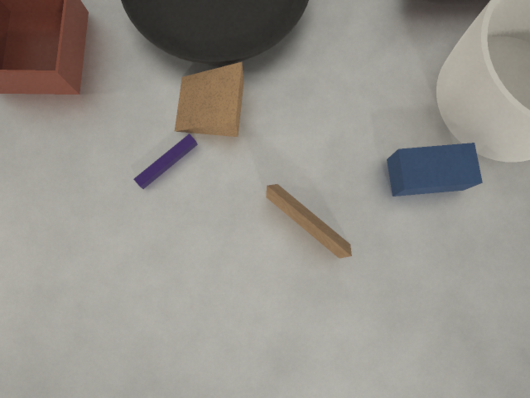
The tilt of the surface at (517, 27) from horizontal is 85 degrees.
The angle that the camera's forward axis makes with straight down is 11 degrees.
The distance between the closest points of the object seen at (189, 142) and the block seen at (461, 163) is 18 centimetres.
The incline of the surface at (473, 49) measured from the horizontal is 89 degrees.
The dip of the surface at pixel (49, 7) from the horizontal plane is 90 degrees.
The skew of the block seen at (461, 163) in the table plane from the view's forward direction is 82 degrees.
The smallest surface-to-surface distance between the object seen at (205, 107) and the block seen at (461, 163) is 14 centimetres.
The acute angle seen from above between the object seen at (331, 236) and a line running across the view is 40 degrees.
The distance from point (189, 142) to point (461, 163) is 24 centimetres.
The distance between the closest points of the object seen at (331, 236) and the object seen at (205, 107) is 6 centimetres.
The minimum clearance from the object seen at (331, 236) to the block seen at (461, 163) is 6 centimetres.
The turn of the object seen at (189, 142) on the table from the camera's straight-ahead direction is 45 degrees.
